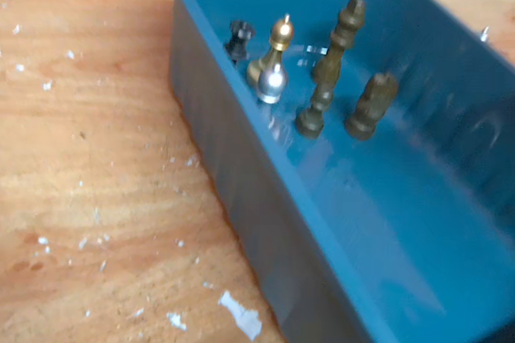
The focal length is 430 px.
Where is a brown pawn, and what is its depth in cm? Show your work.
Pixel: (382, 85)
Endpoints: (353, 137), (390, 74)
Size in pixels = √((390 − 353)² + (137 − 74)²) = 73 px
Actual size ≈ 3.8 cm
Distance = focal length × actual size ÷ size in pixels = 430 × 3.8 ÷ 73 = 22.4 cm
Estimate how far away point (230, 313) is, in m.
0.163
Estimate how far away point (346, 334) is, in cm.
11.1
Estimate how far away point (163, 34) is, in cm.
27.4
